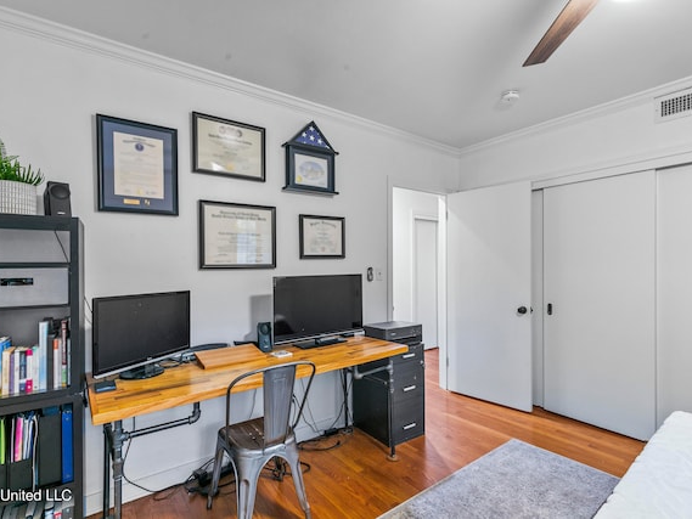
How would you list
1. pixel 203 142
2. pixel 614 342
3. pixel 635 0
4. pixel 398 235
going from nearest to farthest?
1. pixel 635 0
2. pixel 203 142
3. pixel 614 342
4. pixel 398 235

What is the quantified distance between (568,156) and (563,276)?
1.06m

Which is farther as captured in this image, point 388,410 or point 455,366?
point 455,366

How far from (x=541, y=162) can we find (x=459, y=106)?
41.8 inches

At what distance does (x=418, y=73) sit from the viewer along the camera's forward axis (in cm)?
241

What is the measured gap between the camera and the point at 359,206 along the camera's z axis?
10.6ft

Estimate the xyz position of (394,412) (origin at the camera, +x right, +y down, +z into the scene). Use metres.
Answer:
(0.36, 1.12, 2.65)

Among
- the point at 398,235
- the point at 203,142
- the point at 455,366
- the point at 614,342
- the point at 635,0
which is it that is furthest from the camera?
the point at 398,235

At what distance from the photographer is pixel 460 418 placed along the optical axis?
3203 millimetres

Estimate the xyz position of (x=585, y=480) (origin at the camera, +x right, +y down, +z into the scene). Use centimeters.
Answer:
(147, 136, 221)

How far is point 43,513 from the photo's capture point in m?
1.67

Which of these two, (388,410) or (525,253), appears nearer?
(388,410)

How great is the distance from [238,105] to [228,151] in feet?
1.16

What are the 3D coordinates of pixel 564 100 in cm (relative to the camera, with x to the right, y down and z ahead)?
(171, -124, 281)

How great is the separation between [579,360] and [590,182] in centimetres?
152

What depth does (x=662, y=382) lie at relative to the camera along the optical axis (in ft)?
8.77

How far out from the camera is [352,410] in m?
3.08

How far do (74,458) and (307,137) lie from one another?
2.38 metres

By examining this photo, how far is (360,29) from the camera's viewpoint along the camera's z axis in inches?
77.5

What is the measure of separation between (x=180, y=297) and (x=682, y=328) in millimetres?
3432

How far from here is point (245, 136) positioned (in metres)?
2.58

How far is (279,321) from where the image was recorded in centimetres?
247

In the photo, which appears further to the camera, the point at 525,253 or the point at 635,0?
the point at 525,253
